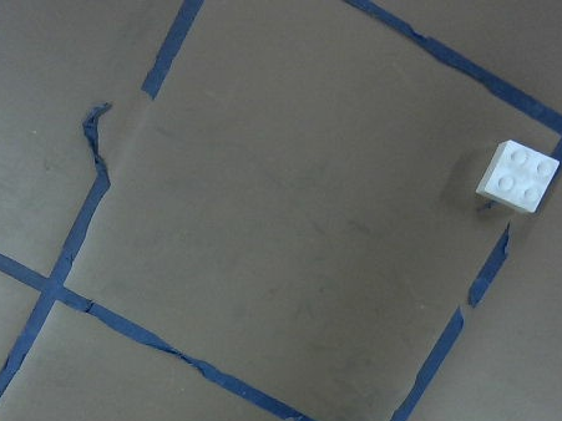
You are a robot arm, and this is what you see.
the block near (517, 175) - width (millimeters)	35
